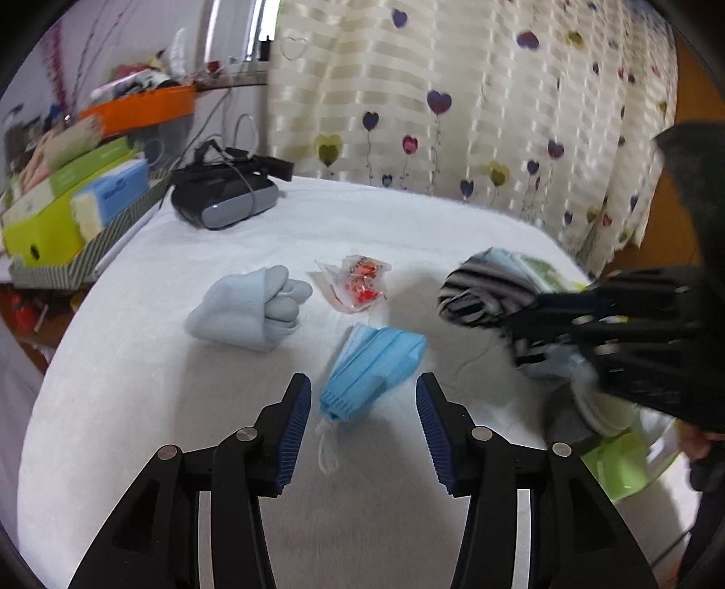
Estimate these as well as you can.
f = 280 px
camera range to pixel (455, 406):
9.2 cm
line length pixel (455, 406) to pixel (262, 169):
37.3 cm
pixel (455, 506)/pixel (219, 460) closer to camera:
pixel (219, 460)
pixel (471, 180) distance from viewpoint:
62.1 cm
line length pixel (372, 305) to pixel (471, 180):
56.1 cm
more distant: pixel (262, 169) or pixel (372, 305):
pixel (262, 169)
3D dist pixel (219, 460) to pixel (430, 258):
31.2 cm
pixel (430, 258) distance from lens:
33.0 cm
